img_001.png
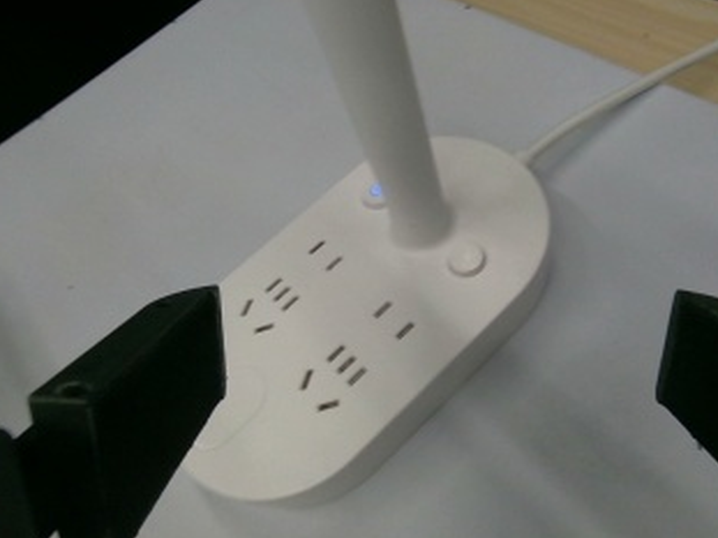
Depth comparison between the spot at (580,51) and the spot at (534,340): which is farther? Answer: Farther: the spot at (580,51)
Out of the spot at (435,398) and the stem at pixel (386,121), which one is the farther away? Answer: The spot at (435,398), by depth.
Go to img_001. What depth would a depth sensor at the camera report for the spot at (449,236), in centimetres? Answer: Its depth is about 19.9 centimetres.
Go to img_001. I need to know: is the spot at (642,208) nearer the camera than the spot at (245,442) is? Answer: Nope.
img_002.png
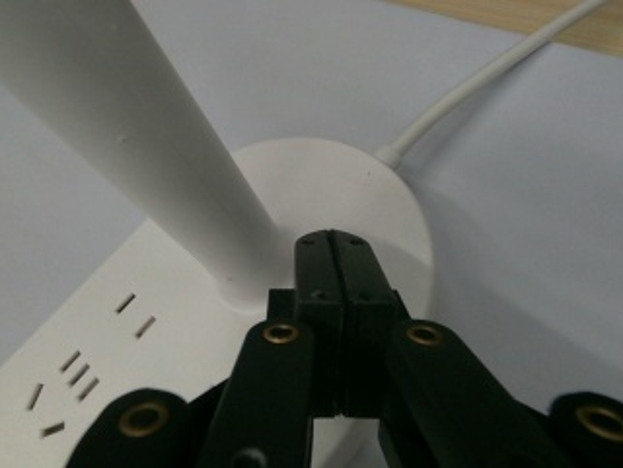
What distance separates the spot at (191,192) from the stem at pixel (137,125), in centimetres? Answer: Looks like 1.9 centimetres.
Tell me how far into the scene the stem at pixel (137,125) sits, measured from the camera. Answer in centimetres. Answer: Roughly 6.6 centimetres from the viewpoint.
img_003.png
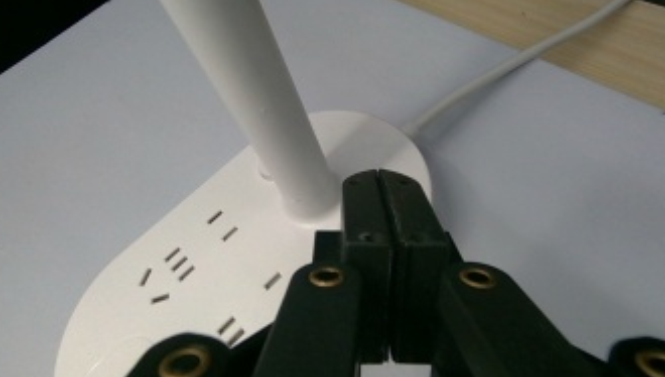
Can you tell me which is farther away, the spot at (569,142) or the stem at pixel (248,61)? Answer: That would be the spot at (569,142).
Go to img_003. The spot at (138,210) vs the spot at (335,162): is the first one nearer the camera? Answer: Nope.
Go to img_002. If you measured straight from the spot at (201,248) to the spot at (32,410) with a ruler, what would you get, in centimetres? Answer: approx 8.3 centimetres
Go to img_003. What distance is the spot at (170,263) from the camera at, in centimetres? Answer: I'd estimate 19.1 centimetres.
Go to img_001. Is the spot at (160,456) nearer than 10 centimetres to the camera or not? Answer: Yep.
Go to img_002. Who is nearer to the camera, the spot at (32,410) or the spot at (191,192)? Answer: It looks like the spot at (191,192) is nearer.
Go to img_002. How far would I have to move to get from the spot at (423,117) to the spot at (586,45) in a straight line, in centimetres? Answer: My estimate is 9.6 centimetres.
